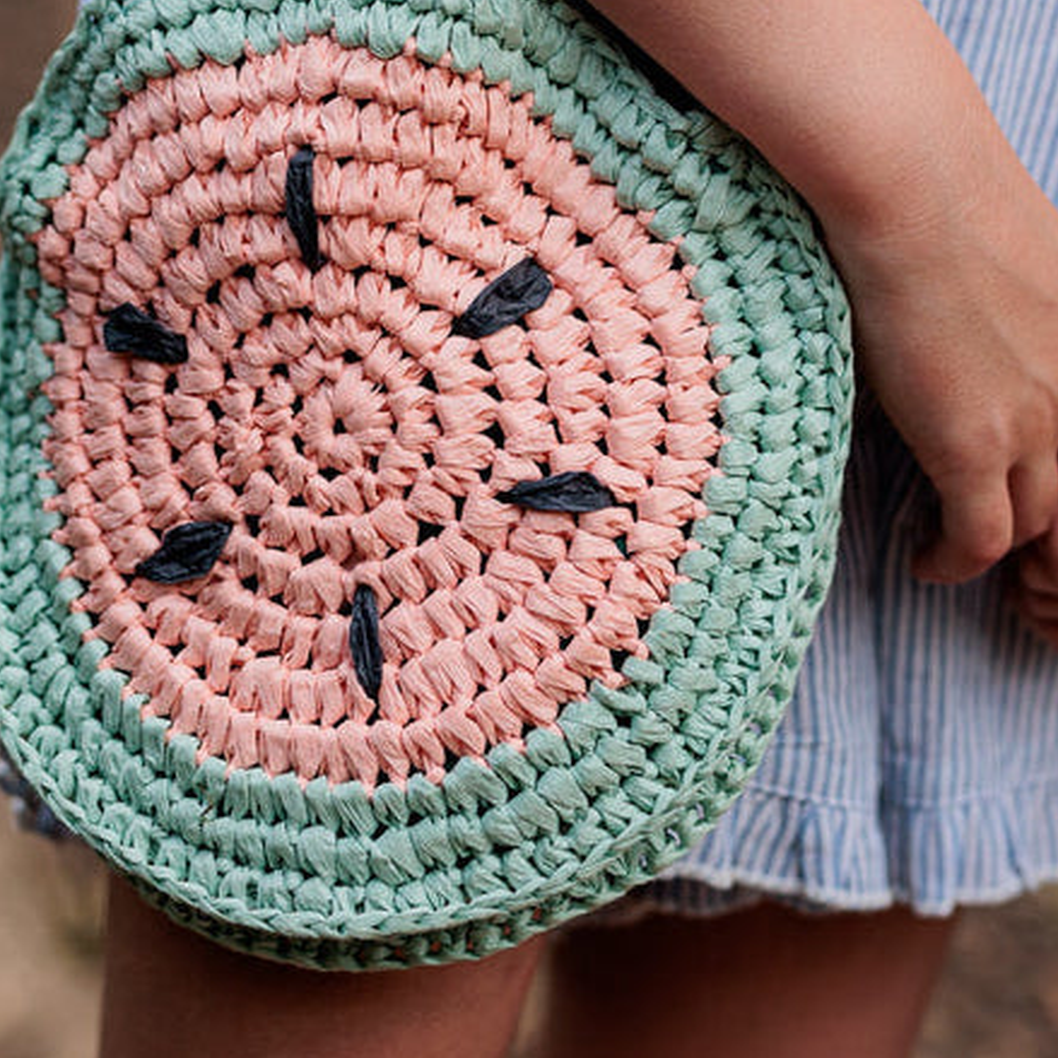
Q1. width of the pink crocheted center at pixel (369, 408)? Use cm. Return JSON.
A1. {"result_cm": 12.3}

